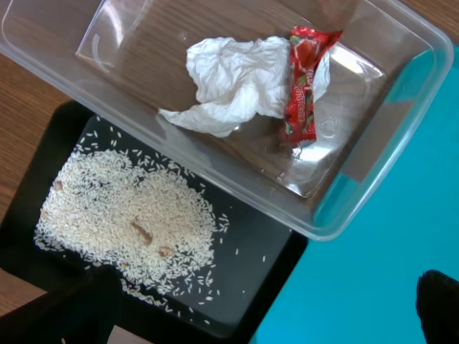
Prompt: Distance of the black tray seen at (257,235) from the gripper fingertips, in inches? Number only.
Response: 9.8

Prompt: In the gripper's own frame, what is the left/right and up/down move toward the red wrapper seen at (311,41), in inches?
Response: right 1.5, then up 2.2

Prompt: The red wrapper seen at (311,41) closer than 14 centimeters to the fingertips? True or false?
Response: false

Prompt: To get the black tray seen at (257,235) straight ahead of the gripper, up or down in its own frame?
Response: down

